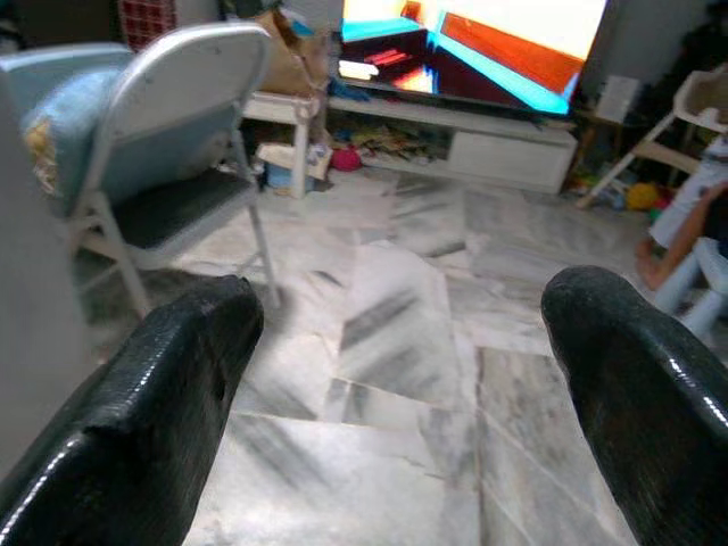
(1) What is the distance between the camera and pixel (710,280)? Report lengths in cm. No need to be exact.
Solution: 128
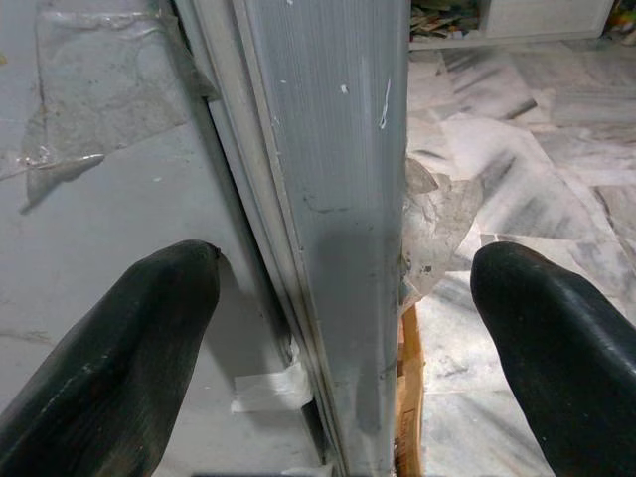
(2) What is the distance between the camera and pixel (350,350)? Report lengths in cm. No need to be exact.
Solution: 14
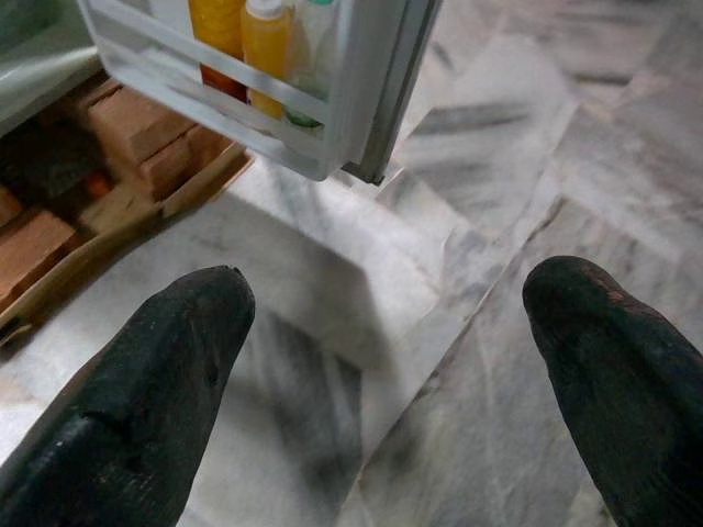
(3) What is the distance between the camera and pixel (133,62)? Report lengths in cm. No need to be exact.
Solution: 56
